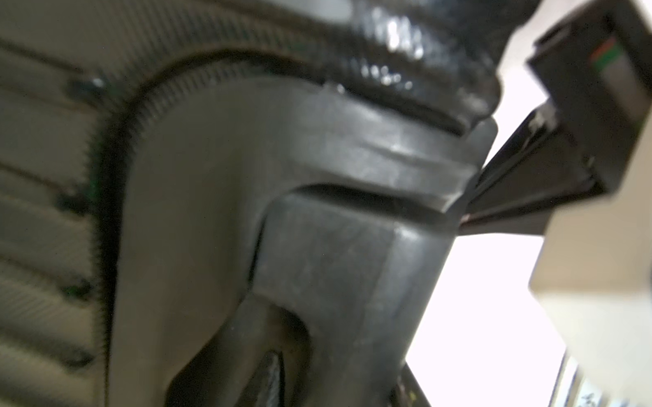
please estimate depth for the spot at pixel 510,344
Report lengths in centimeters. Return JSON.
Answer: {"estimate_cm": 26.7}
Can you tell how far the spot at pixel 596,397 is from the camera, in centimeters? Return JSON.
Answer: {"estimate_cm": 26.4}
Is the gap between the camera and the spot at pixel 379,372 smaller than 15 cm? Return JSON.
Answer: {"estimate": true}
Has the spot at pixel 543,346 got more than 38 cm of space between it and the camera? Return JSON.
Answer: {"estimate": false}
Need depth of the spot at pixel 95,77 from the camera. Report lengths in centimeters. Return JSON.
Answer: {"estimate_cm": 5.8}
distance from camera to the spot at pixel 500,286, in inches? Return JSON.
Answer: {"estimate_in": 10.1}
